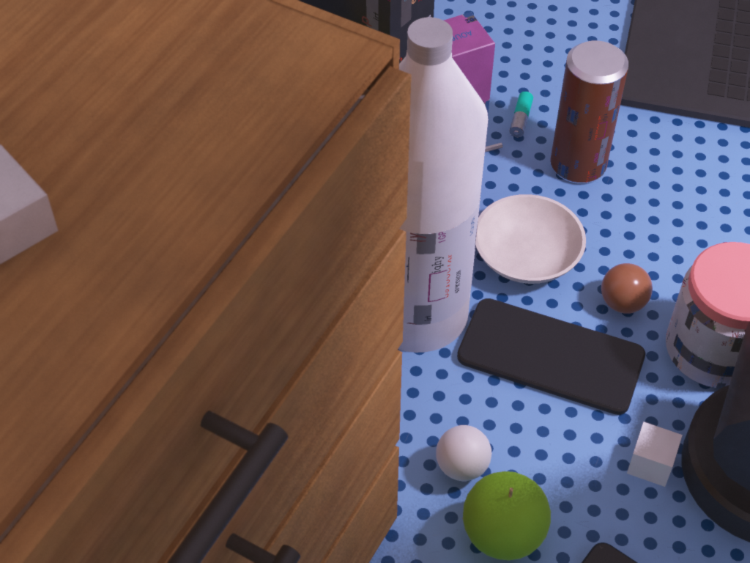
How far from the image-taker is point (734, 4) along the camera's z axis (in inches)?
51.51

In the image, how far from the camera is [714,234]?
3.726 feet

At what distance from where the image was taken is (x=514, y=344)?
41.39 inches

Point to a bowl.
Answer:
[529,238]

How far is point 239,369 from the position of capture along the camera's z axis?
1.813 ft

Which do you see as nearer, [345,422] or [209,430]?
[209,430]

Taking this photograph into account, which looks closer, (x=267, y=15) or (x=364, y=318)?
(x=267, y=15)

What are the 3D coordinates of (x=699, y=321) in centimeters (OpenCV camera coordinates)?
(25.2, 3.1, 98.2)

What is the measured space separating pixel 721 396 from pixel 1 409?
66.2 centimetres

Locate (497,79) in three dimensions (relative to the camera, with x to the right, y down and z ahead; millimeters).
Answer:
(122, -201, 1258)

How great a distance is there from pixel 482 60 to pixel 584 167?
0.18 m

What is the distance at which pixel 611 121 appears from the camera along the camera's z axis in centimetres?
111.3

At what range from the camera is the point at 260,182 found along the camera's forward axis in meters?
0.54

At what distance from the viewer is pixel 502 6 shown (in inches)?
52.18

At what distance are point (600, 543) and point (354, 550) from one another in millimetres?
195

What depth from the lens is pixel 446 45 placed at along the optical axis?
833 millimetres

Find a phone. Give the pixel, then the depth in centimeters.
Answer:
(552,355), 104.5 centimeters

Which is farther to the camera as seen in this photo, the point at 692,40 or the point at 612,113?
the point at 692,40

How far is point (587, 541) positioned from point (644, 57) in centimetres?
53.3
